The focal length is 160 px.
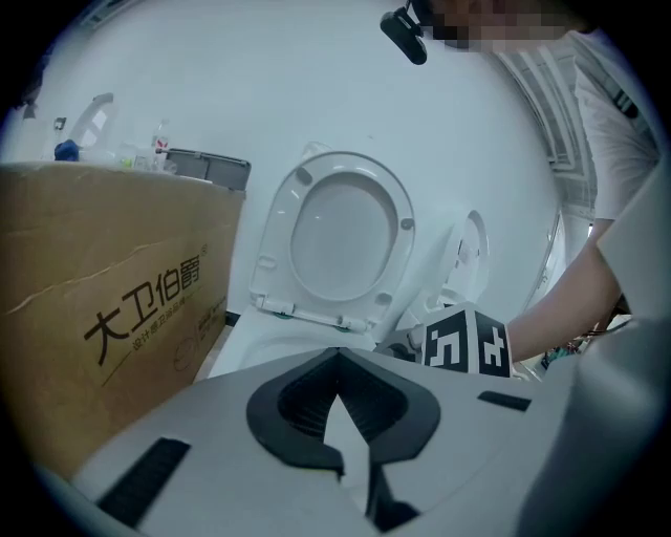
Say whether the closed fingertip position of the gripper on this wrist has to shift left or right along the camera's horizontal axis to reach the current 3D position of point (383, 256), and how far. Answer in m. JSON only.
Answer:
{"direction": "right", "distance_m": 0.110}

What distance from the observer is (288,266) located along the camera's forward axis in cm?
33.9

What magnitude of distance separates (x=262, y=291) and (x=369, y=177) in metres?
0.356

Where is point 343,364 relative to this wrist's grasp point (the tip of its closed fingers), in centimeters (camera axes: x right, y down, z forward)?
(-0.3, 0.8, -1.6)

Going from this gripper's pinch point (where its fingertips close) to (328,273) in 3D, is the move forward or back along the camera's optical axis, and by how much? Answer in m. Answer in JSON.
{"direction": "forward", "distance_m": 0.262}

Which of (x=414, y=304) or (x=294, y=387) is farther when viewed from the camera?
(x=414, y=304)

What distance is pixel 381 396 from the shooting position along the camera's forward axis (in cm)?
6.4

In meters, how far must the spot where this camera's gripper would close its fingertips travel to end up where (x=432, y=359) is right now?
0.087

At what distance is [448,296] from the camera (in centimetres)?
70.5

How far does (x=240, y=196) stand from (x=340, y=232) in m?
0.424

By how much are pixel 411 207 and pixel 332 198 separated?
0.661 feet

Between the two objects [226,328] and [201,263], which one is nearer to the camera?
[201,263]

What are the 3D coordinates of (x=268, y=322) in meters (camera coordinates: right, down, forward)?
(-0.156, 0.123, 0.345)

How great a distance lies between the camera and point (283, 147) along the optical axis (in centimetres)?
50.2

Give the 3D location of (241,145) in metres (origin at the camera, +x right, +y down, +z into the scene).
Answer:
(-0.362, -0.481, 0.464)

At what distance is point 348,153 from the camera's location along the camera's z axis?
1.025 feet

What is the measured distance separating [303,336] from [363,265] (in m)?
0.228

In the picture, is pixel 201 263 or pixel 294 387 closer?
pixel 294 387

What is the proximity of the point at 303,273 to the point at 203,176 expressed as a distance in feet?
1.459

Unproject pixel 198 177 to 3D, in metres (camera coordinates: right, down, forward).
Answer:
(-0.416, -0.281, 0.352)

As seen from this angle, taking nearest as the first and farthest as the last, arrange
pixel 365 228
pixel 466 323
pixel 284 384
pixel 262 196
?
pixel 284 384 < pixel 466 323 < pixel 365 228 < pixel 262 196

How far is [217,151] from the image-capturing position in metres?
0.448

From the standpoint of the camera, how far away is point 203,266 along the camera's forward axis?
0.392 m

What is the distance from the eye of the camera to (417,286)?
31.86 inches

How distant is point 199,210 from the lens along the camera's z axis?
0.978 feet

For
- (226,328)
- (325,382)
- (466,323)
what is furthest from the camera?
(226,328)

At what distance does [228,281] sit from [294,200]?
533mm
